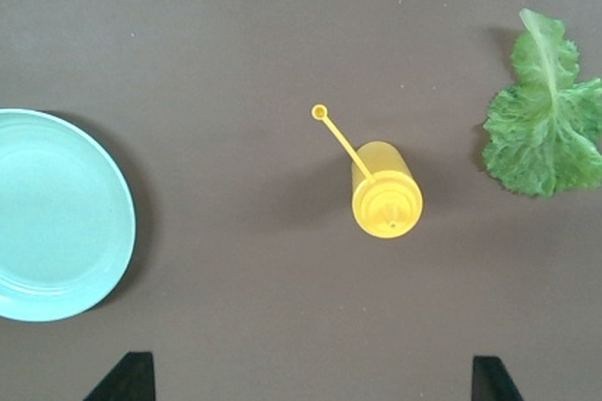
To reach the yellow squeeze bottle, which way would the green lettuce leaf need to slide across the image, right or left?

Left.

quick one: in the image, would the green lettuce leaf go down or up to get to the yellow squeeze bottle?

Down.

